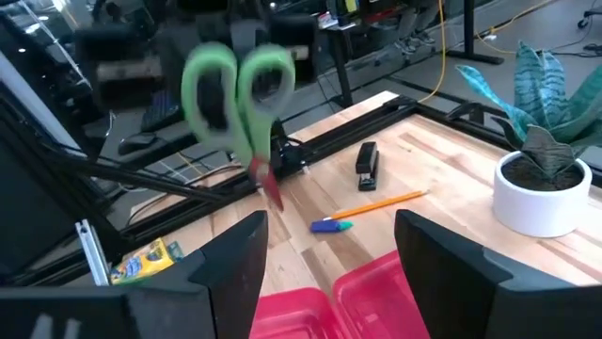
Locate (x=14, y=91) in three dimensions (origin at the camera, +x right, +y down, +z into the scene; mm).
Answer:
(-2537, -677, 2613)

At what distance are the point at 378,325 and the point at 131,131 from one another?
3.229 feet

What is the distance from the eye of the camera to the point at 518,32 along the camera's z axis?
3.239m

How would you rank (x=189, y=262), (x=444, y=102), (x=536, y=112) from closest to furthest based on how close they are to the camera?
(x=189, y=262)
(x=536, y=112)
(x=444, y=102)

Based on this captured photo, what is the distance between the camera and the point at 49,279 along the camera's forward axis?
0.590 metres

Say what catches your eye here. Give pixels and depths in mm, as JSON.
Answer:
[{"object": "blue-green marker", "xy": [328, 224], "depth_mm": 505}]

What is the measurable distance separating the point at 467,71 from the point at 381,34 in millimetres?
3694

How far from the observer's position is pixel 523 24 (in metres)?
3.407

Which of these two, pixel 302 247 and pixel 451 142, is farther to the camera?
pixel 451 142

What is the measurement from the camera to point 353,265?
434 mm

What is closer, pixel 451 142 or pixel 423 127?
pixel 451 142

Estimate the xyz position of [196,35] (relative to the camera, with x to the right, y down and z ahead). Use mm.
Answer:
(-77, -94, 210)

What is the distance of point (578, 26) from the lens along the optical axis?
2.930m

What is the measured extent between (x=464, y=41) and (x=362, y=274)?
3425 millimetres

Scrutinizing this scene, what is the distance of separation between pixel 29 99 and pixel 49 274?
2990 mm

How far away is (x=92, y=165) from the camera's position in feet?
1.712

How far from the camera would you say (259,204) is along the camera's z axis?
61.7cm

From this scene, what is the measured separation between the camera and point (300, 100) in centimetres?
343.8
